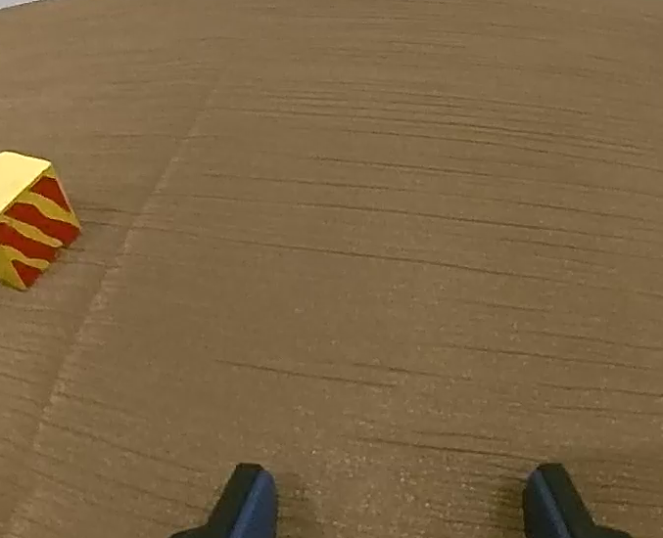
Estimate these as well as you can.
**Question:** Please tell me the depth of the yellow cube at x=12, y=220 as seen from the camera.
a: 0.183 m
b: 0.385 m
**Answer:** a: 0.183 m

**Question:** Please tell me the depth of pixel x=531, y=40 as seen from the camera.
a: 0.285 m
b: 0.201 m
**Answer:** a: 0.285 m

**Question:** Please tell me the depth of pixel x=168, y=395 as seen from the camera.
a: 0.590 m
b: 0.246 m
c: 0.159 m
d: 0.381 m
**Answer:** c: 0.159 m

